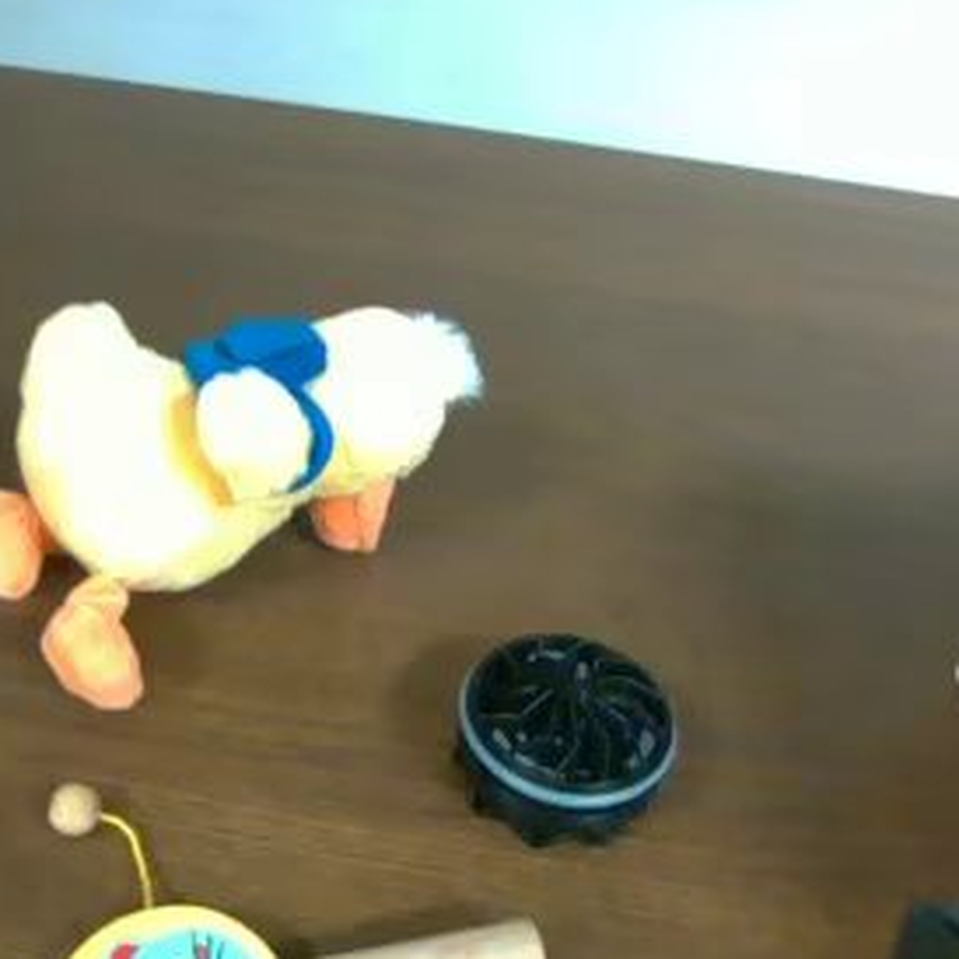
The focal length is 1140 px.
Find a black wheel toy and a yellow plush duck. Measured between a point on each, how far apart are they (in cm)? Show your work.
Black wheel toy: at (568, 743), depth: about 26.6 cm
Yellow plush duck: at (180, 453), depth: about 28.0 cm
Difference in the image plane: about 11.6 cm
Depth difference = 28.0 - 26.6 = 1.4 cm
Total distance = sqrt(difference in the image plane^2 + depth difference^2) = sqrt(11.6^2 + 1.4^2) = 11.7 cm
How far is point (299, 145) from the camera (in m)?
0.551
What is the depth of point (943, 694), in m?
0.317
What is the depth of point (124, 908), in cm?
25.0
